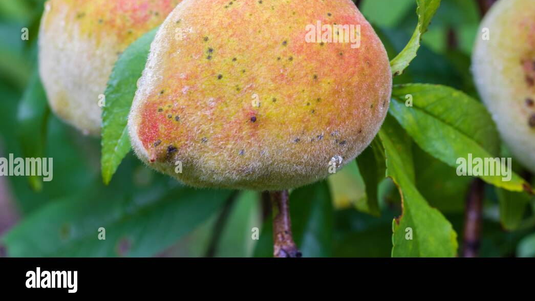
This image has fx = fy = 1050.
(1) Estimate the distance from the camera to the ripe peach @ 259,82.
Solution: 24 cm
(2) Estimate the distance from the camera to point 150,131.
Solution: 24 cm
(3) Estimate the distance from the camera to the green leaf @ 121,103.
Solution: 28 cm
(4) Estimate the distance from the camera to point 220,72.
Solution: 24 cm
(5) Estimate the distance from the camera to point 195,201.
Solution: 42 cm
(6) Estimate the distance from the camera to point 534,28.
Solution: 32 cm
